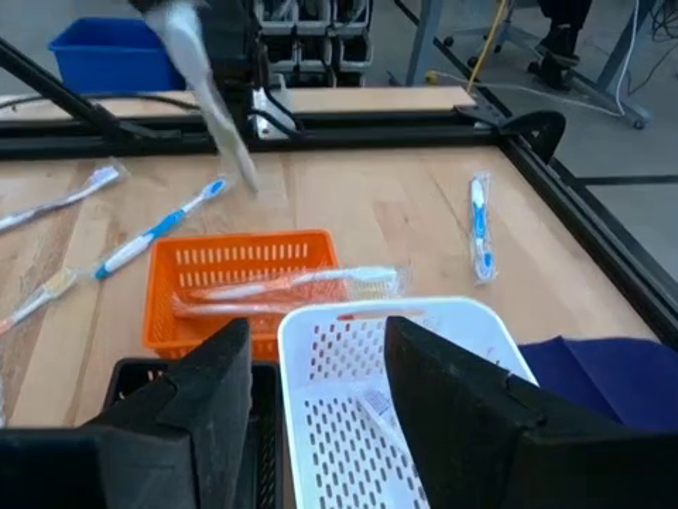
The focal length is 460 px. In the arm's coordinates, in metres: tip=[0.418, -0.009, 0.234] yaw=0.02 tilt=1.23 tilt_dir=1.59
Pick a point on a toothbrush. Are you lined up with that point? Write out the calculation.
Toothbrush: at (136, 246)
Spot straight below the gripper: below the picture
Error right in the picture ≈ -0.146 m
Error up in the picture ≈ 0.280 m
Picture right, in the arm's axes = (cos(yaw), sin(yaw)) = (cos(0.02), sin(0.02)) = (1.000, 0.020)
Picture up, in the arm's axes = (-sin(yaw), cos(yaw)) = (-0.020, 1.000)
Move = error right × picture right + error up × picture up = -0.146 × (1.000, 0.020) + 0.280 × (-0.020, 1.000) = (-0.152, 0.277) m
Target = tip + move = (0.418, -0.009) + (-0.152, 0.277) = (0.266, 0.268) m
Distance to move = √((-0.152)² + 0.277²) = 0.316 m
Lined up (within 0.02 m)? 0.316 ≥ 0.02, so no
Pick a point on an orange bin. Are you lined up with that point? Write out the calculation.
Orange bin: at (211, 260)
Spot straight below the gripper: below the picture
Error right in the picture ≈ -0.065 m
Error up in the picture ≈ 0.233 m
Picture right, in the arm's axes = (cos(yaw), sin(yaw)) = (cos(0.02), sin(0.02)) = (1.000, 0.020)
Picture up, in the arm's axes = (-sin(yaw), cos(yaw)) = (-0.020, 1.000)
Move = error right × picture right + error up × picture up = -0.065 × (1.000, 0.020) + 0.233 × (-0.020, 1.000) = (-0.070, 0.232) m
Target = tip + move = (0.418, -0.009) + (-0.070, 0.232) = (0.348, 0.223) m
Distance to move = √((-0.070)² + 0.232²) = 0.242 m
Lined up (within 0.02 m)? 0.242 ≥ 0.02, so no
